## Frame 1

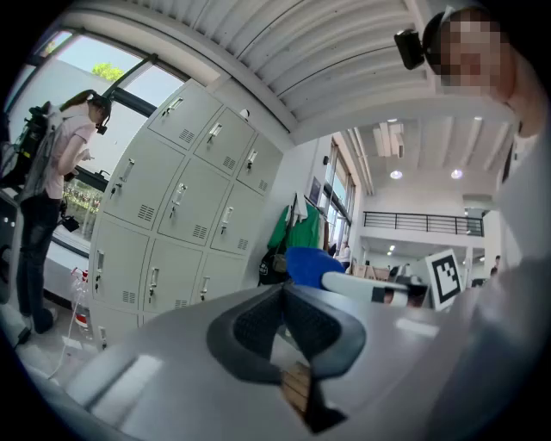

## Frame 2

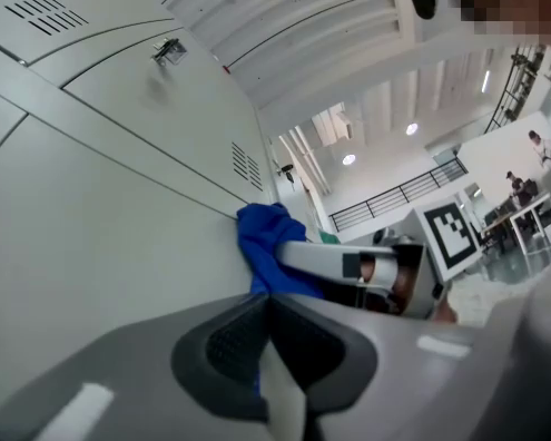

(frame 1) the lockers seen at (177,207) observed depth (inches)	22.0
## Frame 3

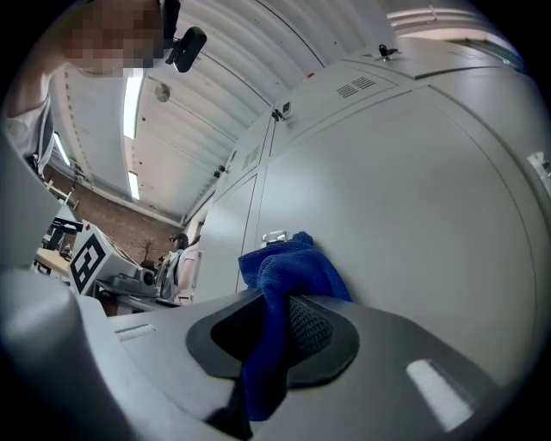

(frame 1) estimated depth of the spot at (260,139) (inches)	34.5
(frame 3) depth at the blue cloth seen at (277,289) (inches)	3.7
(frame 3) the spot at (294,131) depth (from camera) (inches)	8.7
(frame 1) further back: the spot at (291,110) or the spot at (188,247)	spot at (291,110)
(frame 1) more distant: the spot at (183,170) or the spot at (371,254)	spot at (371,254)
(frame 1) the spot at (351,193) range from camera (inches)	198.0
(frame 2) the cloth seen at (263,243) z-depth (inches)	6.1
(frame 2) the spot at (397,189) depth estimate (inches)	203.7
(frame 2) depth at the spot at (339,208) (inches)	244.4
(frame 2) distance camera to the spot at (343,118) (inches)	153.7
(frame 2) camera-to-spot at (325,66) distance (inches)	45.2
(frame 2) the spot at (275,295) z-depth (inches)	4.1
